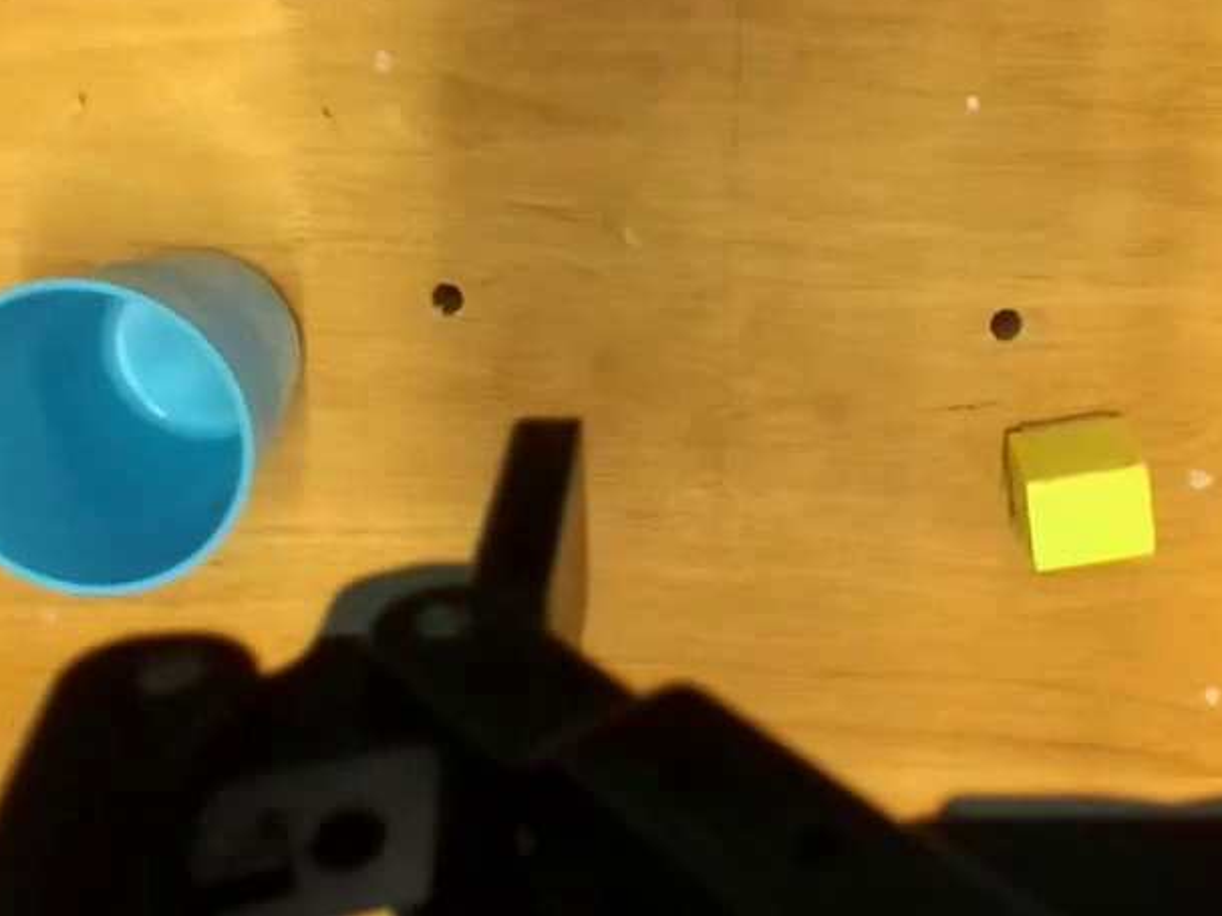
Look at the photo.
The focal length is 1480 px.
Hmm, which would you say is smaller in real life, the yellow cube at pixel (1076, 460) or the blue cup at pixel (109, 379)?
Answer:
The yellow cube.
Looking through the camera, how would the yellow cube at pixel (1076, 460) have to move, left/right, up/down and forward/back, to end up at the blue cup at pixel (109, 379)?
Answer:
Left 27.8 cm / up 2.2 cm / forward 1.8 cm.
